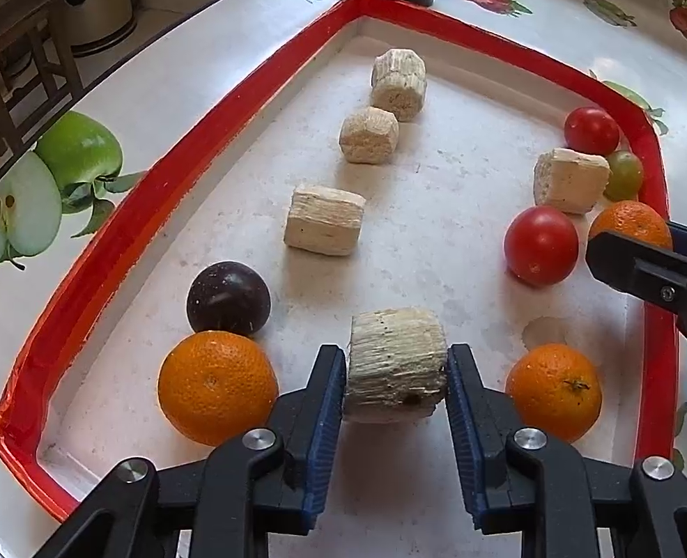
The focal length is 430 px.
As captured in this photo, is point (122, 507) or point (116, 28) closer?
point (122, 507)

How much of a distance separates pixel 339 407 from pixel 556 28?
384 millimetres

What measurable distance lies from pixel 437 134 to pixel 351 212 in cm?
8.8

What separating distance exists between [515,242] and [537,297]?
1.13 inches

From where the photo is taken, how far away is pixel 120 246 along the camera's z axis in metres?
0.139

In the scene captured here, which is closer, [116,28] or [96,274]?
[96,274]

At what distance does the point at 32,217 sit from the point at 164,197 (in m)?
0.070

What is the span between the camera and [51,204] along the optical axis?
0.159 m

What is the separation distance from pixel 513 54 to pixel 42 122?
159.4cm

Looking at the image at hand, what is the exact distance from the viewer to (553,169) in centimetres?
17.1

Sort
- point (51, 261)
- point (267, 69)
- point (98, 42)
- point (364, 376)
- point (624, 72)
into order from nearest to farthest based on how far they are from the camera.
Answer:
point (364, 376) → point (51, 261) → point (267, 69) → point (624, 72) → point (98, 42)

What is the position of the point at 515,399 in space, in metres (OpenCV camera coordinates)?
(0.054, 0.040, 0.127)

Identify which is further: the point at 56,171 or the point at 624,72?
the point at 624,72

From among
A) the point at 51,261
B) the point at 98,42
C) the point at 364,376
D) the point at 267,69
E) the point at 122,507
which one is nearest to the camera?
the point at 122,507

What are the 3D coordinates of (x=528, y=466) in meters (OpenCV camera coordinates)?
(0.035, 0.037, 0.072)

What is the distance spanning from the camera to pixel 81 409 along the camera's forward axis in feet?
0.419

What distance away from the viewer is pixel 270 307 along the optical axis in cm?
14.5

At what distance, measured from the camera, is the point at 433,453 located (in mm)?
134

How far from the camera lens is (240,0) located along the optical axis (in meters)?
0.236

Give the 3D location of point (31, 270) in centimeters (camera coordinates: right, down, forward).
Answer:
(-13.3, -0.1, 14.7)

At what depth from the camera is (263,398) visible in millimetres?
117

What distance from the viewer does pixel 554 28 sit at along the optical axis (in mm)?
309

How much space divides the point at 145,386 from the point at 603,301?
0.625 feet
